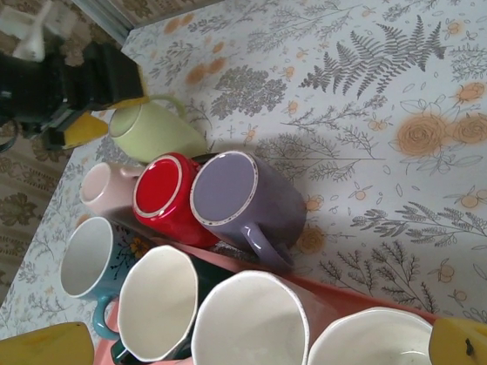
**Question:** Suppose a gust pushed the purple mug at (238, 194) leftward in the camera's view. Would that bring it nearer to the red mug at (163, 194) side to side?
(A) no
(B) yes
**Answer:** B

**Question:** If the purple mug at (238, 194) and the pink mug at (102, 185) traded places in a tray, with the pink mug at (102, 185) moving to where the purple mug at (238, 194) is, which way in the image would the pink mug at (102, 185) move, right or left?
(A) left
(B) right
**Answer:** B

**Question:** Does moving the red mug at (163, 194) to the image centre require decreasing its x-coordinate?
(A) no
(B) yes
**Answer:** A

**Question:** Taking the pink mug at (102, 185) as zero, is the gripper's sideways error toward the camera's left or right?
(A) right
(B) left
**Answer:** A

